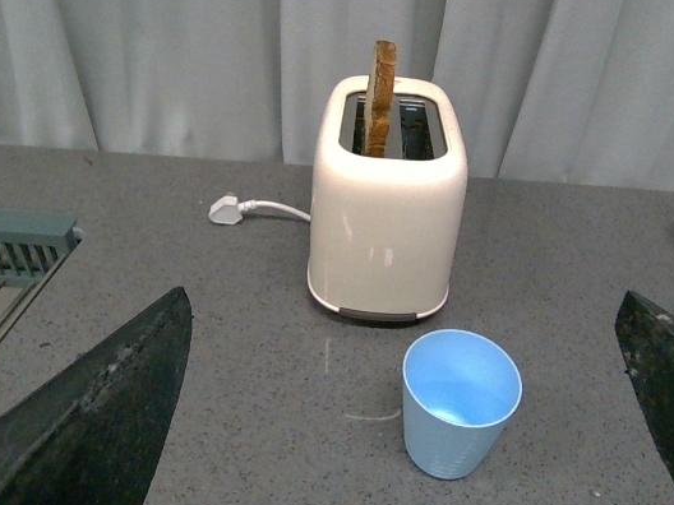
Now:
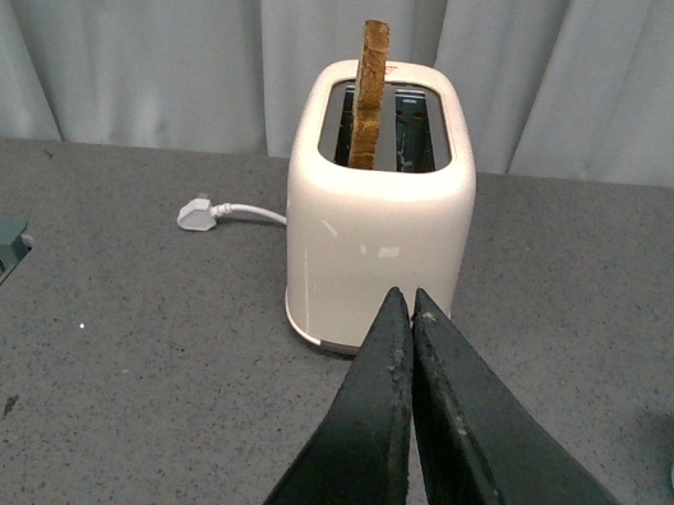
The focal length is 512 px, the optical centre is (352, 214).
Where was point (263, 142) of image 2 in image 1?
[279, 151]
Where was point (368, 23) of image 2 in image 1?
[379, 42]
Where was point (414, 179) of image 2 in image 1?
[417, 165]
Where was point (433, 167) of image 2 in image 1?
[432, 157]
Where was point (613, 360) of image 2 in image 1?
[588, 326]
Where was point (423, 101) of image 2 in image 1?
[422, 109]
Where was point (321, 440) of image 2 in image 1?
on the gripper
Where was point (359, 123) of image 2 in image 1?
[373, 120]
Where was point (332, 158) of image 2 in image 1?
[350, 150]
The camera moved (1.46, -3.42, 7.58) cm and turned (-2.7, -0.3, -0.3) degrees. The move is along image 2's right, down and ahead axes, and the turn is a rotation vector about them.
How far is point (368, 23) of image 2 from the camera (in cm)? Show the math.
Match in image 1: (379, 42)
Lens distortion: small
With the camera's turn undone = (379, 42) rotated by (2.7, 0.3, 0.3) degrees = (383, 15)
Disparity in x = 383 - 368 = 15 px
Pixels from centre = 383 - 352 = 31 px
Depth = (focal length × move right - pixels from centre × move ahead) / disparity = (512 × 1.46 - 31 × 7.58) / 15 = (747.52 - 234.98) / 15 = 512.54 / 15 = 34.2 cm
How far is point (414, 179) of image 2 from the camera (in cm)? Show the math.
Match in image 1: (417, 165)
Lens distortion: small
With the camera's turn undone = (417, 165) rotated by (2.7, 0.3, 0.3) degrees = (420, 141)
Disparity in y = 141 - 179 = -38 px
Pixels from centre = 141 - 214 = -73 px
Depth = (focal length × move down - pixels from centre × move ahead) / disparity = (512 × (-3.42) - (-73) × 7.58) / (-38) = (-1751.04 - (-553.34)) / (-38) = -1197.7 / (-38) = 31.5 cm
